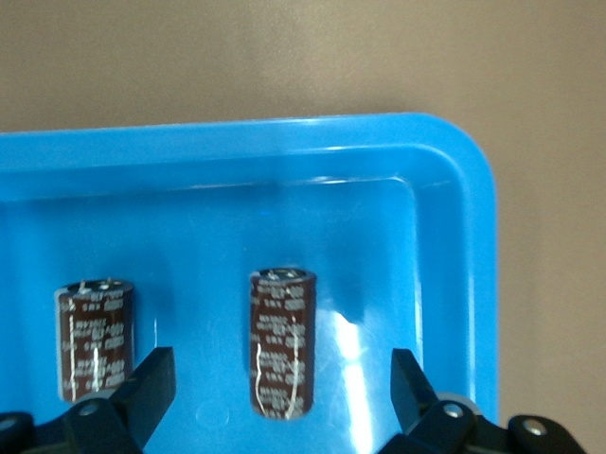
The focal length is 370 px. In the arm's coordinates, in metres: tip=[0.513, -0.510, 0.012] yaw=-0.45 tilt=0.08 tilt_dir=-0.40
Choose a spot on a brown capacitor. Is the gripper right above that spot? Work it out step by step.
Brown capacitor: at (282, 292)
Where the gripper would land: (282, 369)
Gap right in the image ≈ 0.001 m
Gap up in the image ≈ 0.038 m
Image right, in the arm's axes = (cos(yaw), sin(yaw)) = (cos(-0.45), sin(-0.45)) = (0.900, -0.435)
Image up, in the arm's axes = (-sin(yaw), cos(yaw)) = (0.435, 0.900)
Move = gap right × image right + gap up × image up = 0.001 × (0.900, -0.435) + 0.038 × (0.435, 0.900) = (0.017, 0.034) m
New position = tip + move = (0.513, -0.510) + (0.017, 0.034) = (0.530, -0.476) m
Length of the move = √(0.017² + 0.034²) = 0.038 m
Lined up (within 0.02 m)? 0.038 ≥ 0.02, so no
